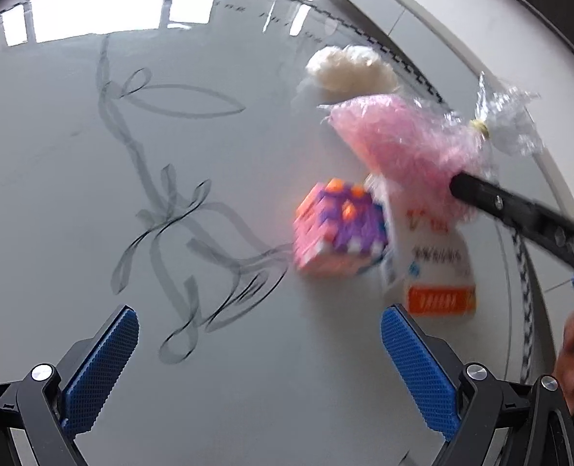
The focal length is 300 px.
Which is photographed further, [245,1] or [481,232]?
[245,1]

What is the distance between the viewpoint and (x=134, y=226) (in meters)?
0.134

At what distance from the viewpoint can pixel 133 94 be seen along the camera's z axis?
17.1 centimetres

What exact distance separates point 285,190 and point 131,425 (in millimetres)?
149

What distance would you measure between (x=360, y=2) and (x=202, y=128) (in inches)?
64.13

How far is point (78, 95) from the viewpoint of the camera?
15.5 centimetres

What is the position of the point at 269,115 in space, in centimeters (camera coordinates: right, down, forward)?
(-1.1, -8.4, 20.2)

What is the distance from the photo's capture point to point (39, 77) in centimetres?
14.9

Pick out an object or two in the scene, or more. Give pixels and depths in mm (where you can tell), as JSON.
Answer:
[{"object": "white fluffy wad", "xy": [350, 70], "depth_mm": 221}, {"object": "clear plastic bag", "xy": [410, 141]}]

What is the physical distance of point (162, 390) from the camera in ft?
0.352

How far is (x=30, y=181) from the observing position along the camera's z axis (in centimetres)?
12.0

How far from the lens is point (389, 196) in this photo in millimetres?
152

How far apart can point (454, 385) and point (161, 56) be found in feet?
0.893

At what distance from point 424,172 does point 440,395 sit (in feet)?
0.352

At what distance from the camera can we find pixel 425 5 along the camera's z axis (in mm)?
1101

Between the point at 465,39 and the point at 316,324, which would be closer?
the point at 316,324

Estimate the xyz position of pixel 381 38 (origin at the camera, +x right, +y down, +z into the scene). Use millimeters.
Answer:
(547, -1068, 1342)

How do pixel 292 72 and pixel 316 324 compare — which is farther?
pixel 292 72
